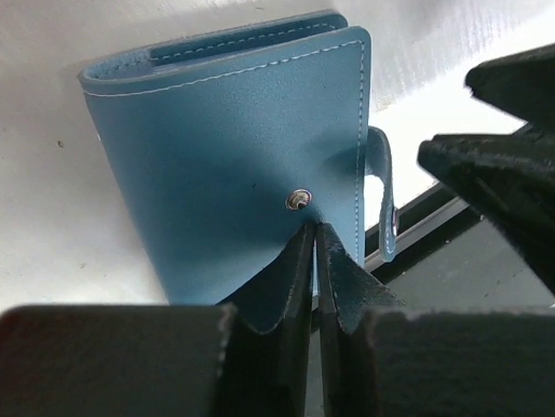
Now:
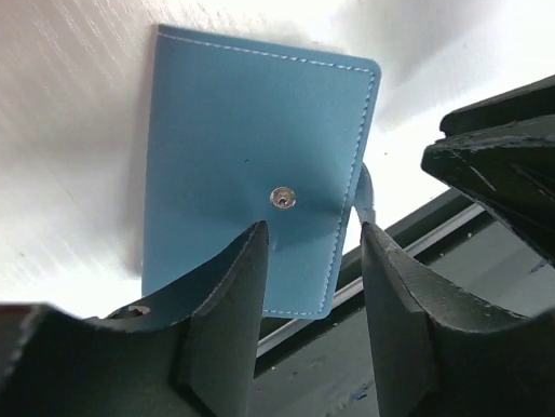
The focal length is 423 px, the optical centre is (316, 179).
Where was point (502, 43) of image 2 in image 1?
out of view
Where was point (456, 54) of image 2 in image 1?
[470, 13]
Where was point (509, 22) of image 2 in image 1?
out of view
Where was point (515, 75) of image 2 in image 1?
[551, 29]
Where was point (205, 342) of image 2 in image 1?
on the gripper
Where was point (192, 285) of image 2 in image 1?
on the gripper
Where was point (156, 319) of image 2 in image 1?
on the gripper
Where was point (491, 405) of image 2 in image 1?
on the gripper
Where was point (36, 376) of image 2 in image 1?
on the gripper
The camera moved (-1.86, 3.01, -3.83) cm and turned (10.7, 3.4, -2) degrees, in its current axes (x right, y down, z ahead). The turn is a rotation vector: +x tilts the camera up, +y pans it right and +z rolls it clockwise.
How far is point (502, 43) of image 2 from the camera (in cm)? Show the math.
Match in image 1: out of view, so can't triangulate
Estimated depth: about 20.3 cm
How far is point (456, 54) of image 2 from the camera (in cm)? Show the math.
Match in image 1: (470, 13)
Lens distortion: small
Corrected for the turn = (470, 13) rotated by (-10.7, -3.4, 2) degrees = (439, 106)
Disparity in y = 106 - 54 = 52 px
Pixels from centre = 106 - 179 = -73 px
Depth = (focal length * move down - pixels from centre * move ahead) / disparity = (423 * 3.01 - (-73) * (-3.83)) / 52 = (1273.23 - 279.59) / 52 = 993.64 / 52 = 19.1 cm
